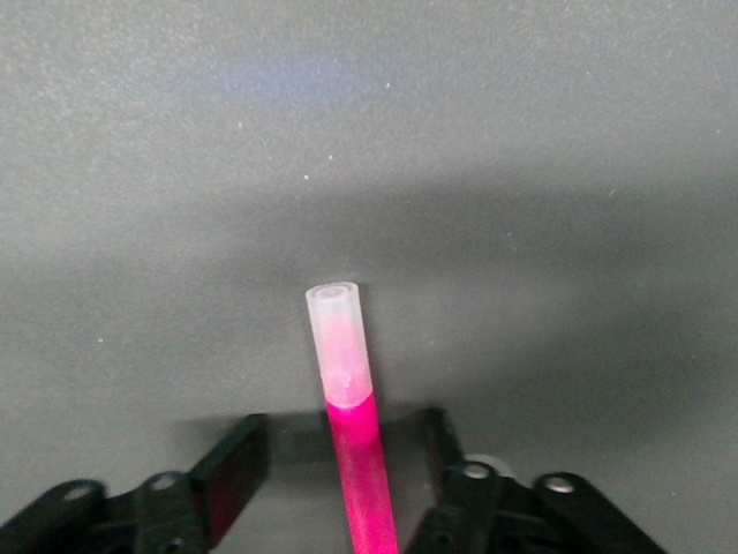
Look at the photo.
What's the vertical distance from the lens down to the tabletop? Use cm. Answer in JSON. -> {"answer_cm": 12.9}
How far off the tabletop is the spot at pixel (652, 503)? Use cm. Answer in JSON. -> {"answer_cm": 0.0}
